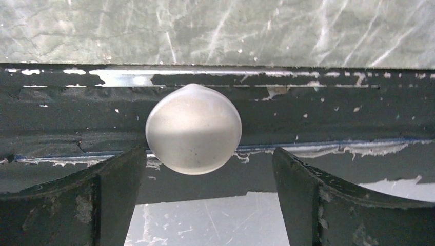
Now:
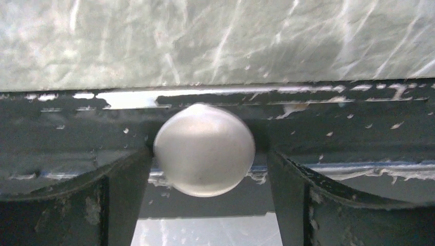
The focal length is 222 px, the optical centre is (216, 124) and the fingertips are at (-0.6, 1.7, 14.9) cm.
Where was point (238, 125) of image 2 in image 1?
[230, 107]
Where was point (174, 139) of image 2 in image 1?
[167, 120]
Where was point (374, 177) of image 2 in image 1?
[339, 154]
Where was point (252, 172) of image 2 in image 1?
[238, 152]
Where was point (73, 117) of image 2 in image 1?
[60, 94]
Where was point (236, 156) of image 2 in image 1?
[227, 137]
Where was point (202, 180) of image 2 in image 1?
[193, 161]
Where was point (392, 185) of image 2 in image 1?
[352, 161]
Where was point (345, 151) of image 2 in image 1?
[317, 131]
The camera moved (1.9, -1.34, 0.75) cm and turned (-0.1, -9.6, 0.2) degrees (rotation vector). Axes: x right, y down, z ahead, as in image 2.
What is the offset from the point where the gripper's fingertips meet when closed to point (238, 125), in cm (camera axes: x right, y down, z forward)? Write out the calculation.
In image 1: (230, 107)
Lens distortion: small
Without the rotation = (230, 107) rotated by (0.1, 9.6, -0.2) degrees = (268, 106)
Disparity in x = 268 - 238 = 30 px
Pixels from centre = 268 - 216 = 52 px
Depth = (focal length × move right - pixels from centre × move ahead) / disparity = (222 × 1.9 - 52 × 0.75) / 30 = (421.8 - 39) / 30 = 382.8 / 30 = 12.8 cm
Right of the camera = (x - centre x) × depth / focal length = (238 - 216) × 12.8 / 222 = 1.3 cm
Down from the camera = (y - centre y) × depth / focal length = (125 - 124) × 12.8 / 222 = 0.1 cm
Offset = (right, down, depth) - fingertips = (1.3, 0.1, 12.8) - (-0.6, 1.7, 14.9) = (1.9, -1.6, -2.1) cm
Between the fingers? no
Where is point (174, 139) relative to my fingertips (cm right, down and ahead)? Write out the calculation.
In image 1: (167, 120)
Lens distortion: small
Without the rotation = (167, 120) rotated by (0.1, 9.6, -0.2) degrees = (205, 120)
Disparity in x = 205 - 174 = 31 px
Pixels from centre = 205 - 216 = -11 px
Depth = (focal length × move right - pixels from centre × move ahead) / disparity = (222 × 1.9 - (-11) × 0.75) / 31 = (421.8 - (-8.25)) / 31 = 430.05 / 31 = 13.9 cm
Right of the camera = (x - centre x) × depth / focal length = (174 - 216) × 13.9 / 222 = -2.6 cm
Down from the camera = (y - centre y) × depth / focal length = (139 - 124) × 13.9 / 222 = 0.9 cm
Offset = (right, down, depth) - fingertips = (-2.6, 0.9, 13.9) - (-0.6, 1.7, 14.9) = (-2.0, -0.8, -1.0) cm
Between the fingers? maybe
